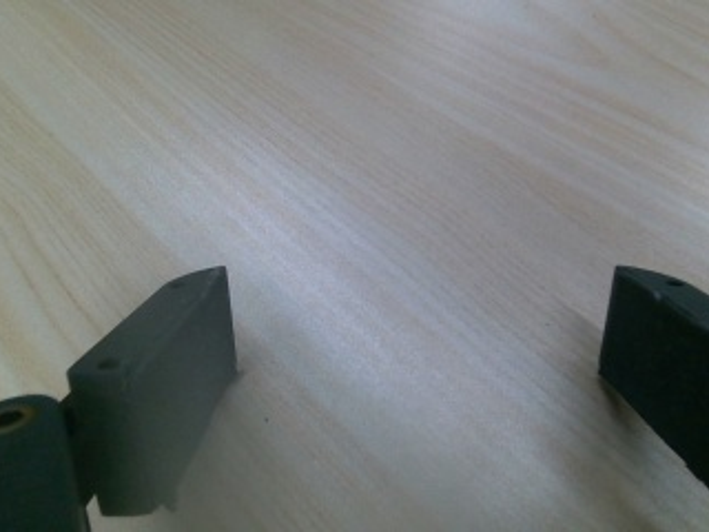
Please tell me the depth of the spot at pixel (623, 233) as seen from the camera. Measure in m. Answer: 0.117m.
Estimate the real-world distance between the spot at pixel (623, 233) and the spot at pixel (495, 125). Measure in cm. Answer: 4.6cm.
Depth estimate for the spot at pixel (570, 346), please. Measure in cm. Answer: 10.4cm.
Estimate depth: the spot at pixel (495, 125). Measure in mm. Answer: 136mm.
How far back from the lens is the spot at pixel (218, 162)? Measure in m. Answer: 0.133m.
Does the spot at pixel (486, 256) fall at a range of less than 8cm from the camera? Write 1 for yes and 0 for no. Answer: 0
